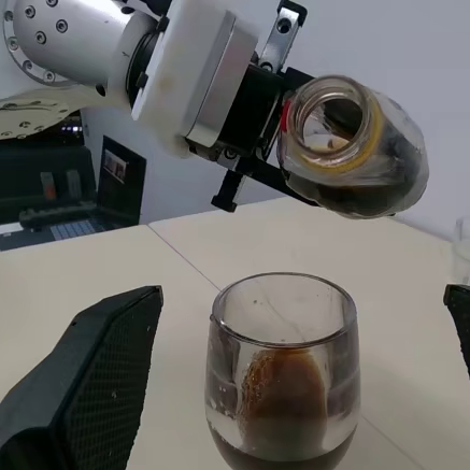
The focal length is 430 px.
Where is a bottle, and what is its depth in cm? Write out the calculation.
Position in the image: (327, 166)
Edge pixels: (326, 206), (380, 94)
Apparent size = √((380 − 326)² + (206 − 94)²) = 124 px
True size ≈ 4.4 cm
Depth = focal length × true size ÷ apparent size = 430 × 4.4 ÷ 124 = 15.3 cm
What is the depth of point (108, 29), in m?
0.191
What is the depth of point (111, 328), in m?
0.073
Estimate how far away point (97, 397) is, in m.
0.067
